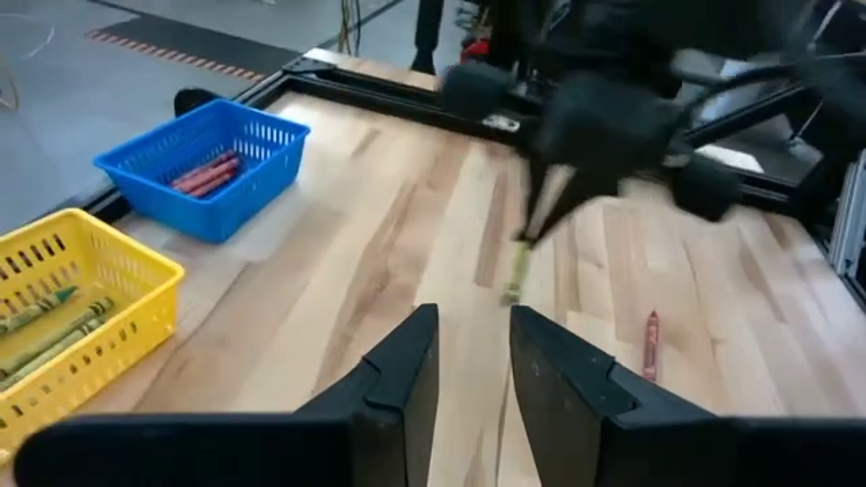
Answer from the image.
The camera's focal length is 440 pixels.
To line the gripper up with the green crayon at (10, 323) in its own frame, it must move 3.5 in down.
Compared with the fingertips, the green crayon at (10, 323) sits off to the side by 11.4 in left.
